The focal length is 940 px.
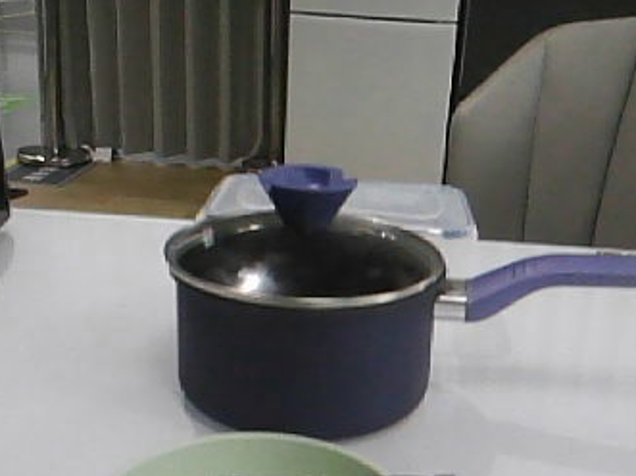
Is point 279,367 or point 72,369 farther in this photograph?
point 72,369

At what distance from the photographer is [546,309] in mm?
762

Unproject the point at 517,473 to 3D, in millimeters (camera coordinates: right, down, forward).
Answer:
(112, 132, 526)

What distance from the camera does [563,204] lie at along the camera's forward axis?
1.62 meters

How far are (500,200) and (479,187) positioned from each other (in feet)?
0.16

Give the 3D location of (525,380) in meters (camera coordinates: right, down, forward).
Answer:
(0.141, 0.097, 0.639)

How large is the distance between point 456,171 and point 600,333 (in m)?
0.89

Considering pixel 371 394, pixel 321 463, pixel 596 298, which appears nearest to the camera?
pixel 321 463

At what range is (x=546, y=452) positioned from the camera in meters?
0.55

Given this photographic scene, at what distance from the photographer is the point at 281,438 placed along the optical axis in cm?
43.9

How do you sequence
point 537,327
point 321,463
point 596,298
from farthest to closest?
point 596,298, point 537,327, point 321,463

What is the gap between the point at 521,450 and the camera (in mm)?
552

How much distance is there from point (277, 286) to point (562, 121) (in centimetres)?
114.6

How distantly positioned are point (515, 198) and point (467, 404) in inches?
41.75

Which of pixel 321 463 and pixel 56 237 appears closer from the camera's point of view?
pixel 321 463

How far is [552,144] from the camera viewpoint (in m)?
1.60

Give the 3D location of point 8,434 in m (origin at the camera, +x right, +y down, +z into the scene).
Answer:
(-0.177, 0.113, 0.540)

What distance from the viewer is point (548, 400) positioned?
24.11 inches

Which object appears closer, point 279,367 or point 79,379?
point 279,367

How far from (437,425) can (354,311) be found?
10.7 centimetres

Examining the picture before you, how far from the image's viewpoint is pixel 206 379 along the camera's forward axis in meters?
0.55

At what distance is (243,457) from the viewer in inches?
17.26

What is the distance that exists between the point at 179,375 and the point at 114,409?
4.6 cm
